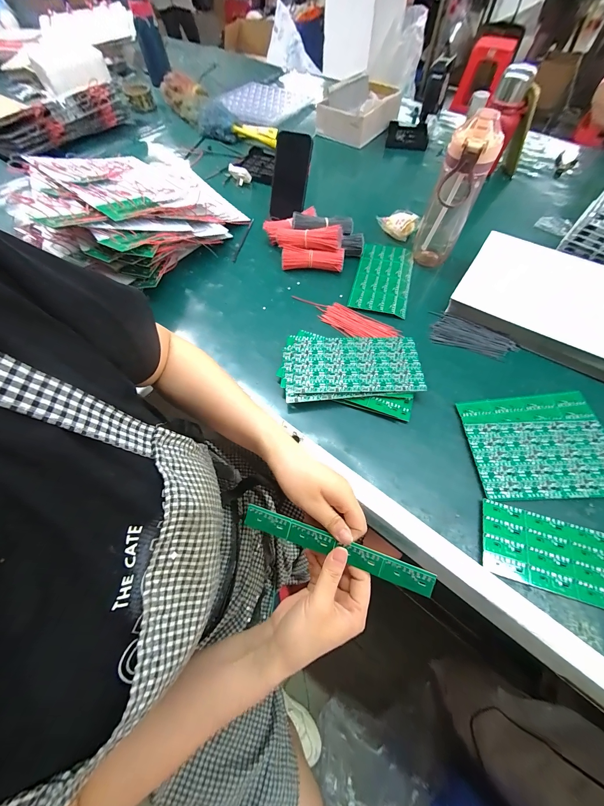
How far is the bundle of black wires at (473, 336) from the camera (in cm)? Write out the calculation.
Endpoints: (431, 325), (516, 349)
Real size: about 14.8 cm
Size in the image = sqrt((516 - 431)^2 + (349 - 325)^2) = 88 px
Focal length: about 290 px
Distance from the camera = focal length * real size / size in the image = 290 * 14.8 / 88 = 48.8 cm
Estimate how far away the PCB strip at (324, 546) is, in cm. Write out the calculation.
Endpoints: (245, 513), (434, 587)
Real size: about 20.3 cm
Size in the image = sqrt((434 - 245)^2 + (587 - 513)^2) = 203 px
Distance from the camera = focal length * real size / size in the image = 290 * 20.3 / 203 = 29.0 cm
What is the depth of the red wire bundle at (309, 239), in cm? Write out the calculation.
Endpoints: (276, 238), (342, 238)
Real size: about 12.6 cm
Size in the image = 342 - 276 = 66 px
Distance from the camera = focal length * real size / size in the image = 290 * 12.6 / 66 = 55.4 cm
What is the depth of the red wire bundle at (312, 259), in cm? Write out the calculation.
Endpoints: (281, 259), (343, 261)
Real size: about 12.2 cm
Size in the image = sqrt((343 - 281)^2 + (261 - 259)^2) = 62 px
Distance from the camera = focal length * real size / size in the image = 290 * 12.2 / 62 = 57.1 cm
